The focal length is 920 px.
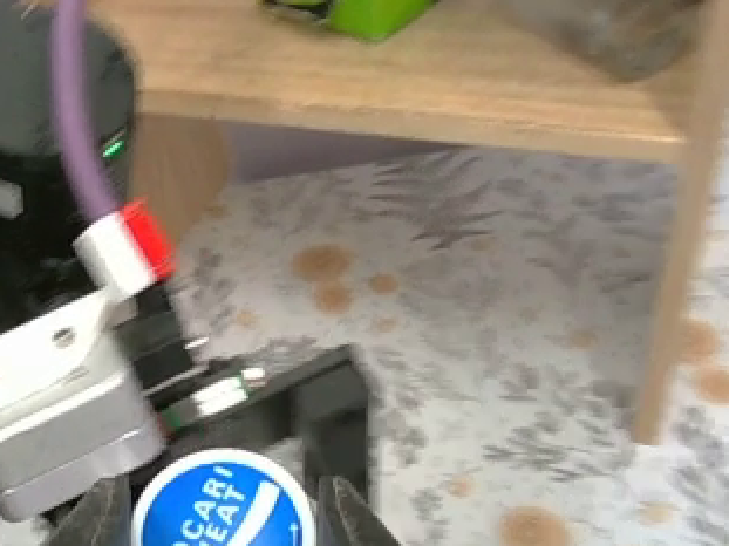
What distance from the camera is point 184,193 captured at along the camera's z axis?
2.460 ft

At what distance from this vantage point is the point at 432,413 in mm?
601

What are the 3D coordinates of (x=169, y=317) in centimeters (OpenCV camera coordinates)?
(-4.5, 1.0, 21.1)

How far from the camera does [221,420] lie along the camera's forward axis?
253 mm

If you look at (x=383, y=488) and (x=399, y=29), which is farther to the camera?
(x=383, y=488)

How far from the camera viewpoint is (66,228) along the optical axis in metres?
0.270

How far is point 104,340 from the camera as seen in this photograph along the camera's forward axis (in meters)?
0.208

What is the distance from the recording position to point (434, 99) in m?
0.476

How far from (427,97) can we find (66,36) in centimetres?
28.5

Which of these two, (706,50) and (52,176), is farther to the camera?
(706,50)

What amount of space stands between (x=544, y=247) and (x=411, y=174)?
14.0cm

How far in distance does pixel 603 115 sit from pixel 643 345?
225mm

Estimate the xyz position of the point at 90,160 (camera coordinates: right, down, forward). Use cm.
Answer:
(-6.3, -2.6, 21.0)

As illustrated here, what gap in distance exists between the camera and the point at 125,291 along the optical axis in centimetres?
20.5

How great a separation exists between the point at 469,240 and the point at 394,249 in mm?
56

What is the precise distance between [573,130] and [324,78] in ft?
0.443

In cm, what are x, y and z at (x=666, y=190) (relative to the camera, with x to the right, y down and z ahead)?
(22.5, -5.9, 74.1)

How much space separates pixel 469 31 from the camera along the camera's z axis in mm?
520

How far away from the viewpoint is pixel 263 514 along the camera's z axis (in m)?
0.123

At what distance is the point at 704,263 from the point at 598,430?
0.168 metres

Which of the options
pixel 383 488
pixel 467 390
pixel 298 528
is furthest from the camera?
pixel 467 390

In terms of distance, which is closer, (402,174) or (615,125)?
(615,125)

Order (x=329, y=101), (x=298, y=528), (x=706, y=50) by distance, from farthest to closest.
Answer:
(x=329, y=101) → (x=706, y=50) → (x=298, y=528)
